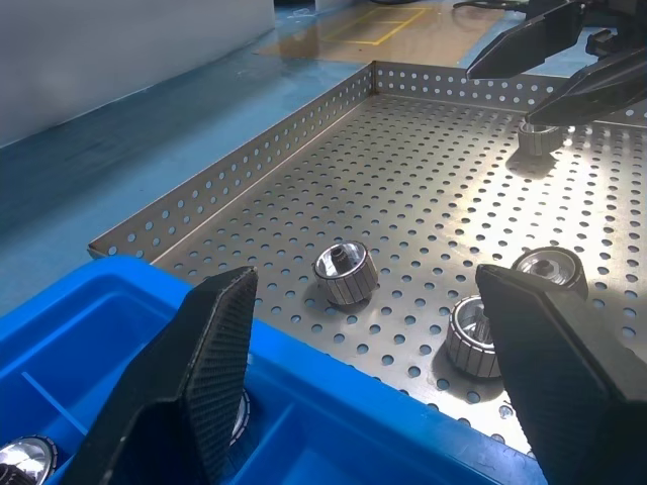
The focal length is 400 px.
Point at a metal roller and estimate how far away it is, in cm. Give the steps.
Position in the image: (345, 268)
Edges: (334, 245), (357, 301)
Apparent size = sqrt((357 - 334)^2 + (301 - 245)^2) = 61 px
True size: about 3.6 cm
Depth = focal length * true size / apparent size = 400 * 3.6 / 61 = 23.6 cm
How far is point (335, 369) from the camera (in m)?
0.14
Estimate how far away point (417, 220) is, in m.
0.30
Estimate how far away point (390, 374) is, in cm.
20.1
